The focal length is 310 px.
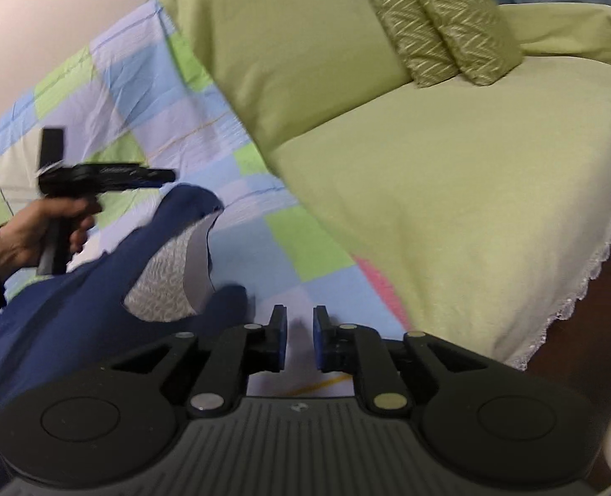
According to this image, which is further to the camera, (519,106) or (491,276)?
(519,106)

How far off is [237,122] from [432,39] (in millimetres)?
476

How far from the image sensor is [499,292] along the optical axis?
0.206 meters

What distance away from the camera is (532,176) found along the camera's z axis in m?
0.255

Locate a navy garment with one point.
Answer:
[76,302]

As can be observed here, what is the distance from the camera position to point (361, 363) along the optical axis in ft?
0.243

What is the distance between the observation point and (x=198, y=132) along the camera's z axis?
52.4 cm

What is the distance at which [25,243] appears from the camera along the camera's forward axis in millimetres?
241

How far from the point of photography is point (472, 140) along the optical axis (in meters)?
0.344

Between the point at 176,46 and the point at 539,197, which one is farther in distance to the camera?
the point at 176,46

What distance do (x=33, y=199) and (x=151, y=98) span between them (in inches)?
12.49

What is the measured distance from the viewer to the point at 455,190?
0.942 ft

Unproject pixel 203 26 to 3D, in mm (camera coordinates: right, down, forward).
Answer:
(-188, -416, 464)

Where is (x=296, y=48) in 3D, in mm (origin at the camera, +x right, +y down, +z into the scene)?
(-15, -399, 546)

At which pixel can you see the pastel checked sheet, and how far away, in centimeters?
[172, 106], 50.0 centimeters

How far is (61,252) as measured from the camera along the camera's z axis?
0.273 meters

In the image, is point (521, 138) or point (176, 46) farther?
point (176, 46)

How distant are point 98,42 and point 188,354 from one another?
0.666 m

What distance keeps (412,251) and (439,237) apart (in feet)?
0.088
